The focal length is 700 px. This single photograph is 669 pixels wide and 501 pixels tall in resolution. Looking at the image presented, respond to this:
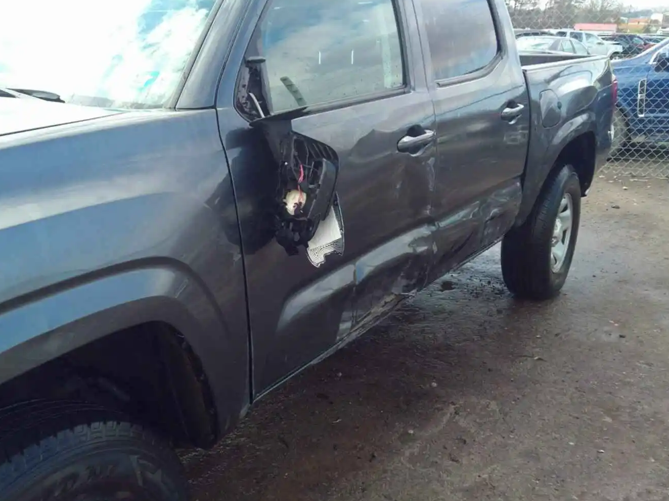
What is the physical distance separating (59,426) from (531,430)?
85.2 inches

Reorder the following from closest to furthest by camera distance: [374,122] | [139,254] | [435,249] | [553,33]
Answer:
[139,254], [374,122], [435,249], [553,33]

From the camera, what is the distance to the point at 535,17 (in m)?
9.99

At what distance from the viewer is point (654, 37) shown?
15829mm

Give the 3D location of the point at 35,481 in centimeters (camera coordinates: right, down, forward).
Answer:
(-61, 47, 140)

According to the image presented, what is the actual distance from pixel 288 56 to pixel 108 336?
3.40 feet

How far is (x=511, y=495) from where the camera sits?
2.64 meters

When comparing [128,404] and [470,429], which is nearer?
[128,404]

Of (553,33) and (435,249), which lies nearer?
(435,249)

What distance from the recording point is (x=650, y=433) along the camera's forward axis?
3.04 meters

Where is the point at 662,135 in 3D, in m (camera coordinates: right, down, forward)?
(3.78, -1.33, 8.34)

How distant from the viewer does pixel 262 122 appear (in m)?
1.88

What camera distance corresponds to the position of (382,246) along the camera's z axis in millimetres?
2528

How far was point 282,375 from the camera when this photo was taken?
217cm

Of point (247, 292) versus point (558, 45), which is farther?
point (558, 45)

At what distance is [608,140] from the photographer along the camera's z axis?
4.57 metres

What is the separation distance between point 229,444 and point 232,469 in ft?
0.57

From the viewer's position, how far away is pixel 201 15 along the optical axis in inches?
79.7

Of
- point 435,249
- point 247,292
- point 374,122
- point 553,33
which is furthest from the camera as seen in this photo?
point 553,33

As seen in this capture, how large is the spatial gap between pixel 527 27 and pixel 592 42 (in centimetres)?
512

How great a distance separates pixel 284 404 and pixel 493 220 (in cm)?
130

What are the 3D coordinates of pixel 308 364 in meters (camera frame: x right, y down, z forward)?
(-0.09, 0.38, 2.31)

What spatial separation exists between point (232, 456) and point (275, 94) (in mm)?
1517
